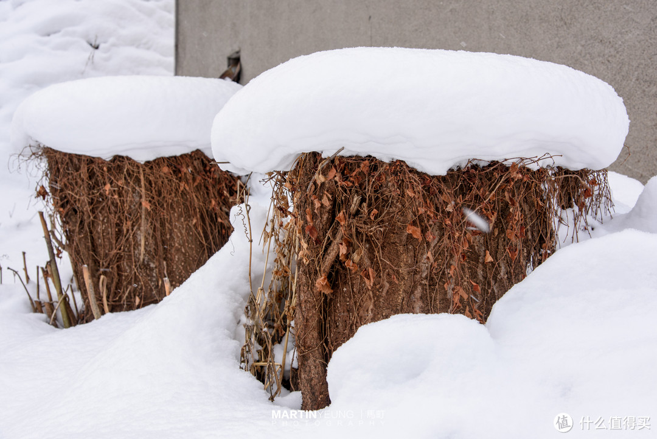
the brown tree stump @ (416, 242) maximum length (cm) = 70.8
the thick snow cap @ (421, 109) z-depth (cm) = 107.1
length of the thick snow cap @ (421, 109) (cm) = 81.4
